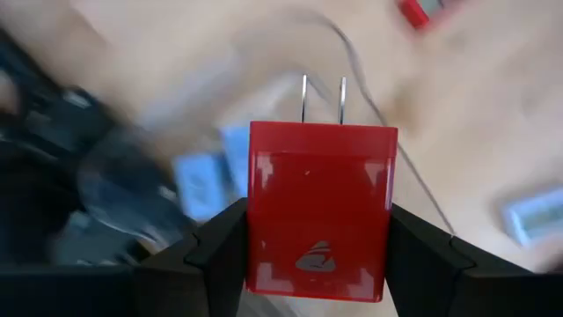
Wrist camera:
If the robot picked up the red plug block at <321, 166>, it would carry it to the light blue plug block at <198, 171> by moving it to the left in the frame.
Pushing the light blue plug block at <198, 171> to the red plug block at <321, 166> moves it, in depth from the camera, closer
